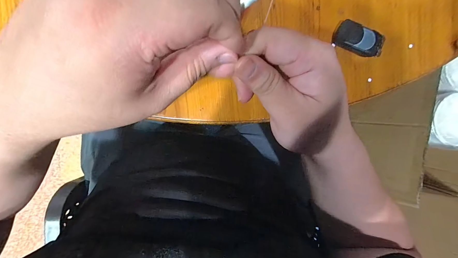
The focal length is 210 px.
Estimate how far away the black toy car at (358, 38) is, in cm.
28.6
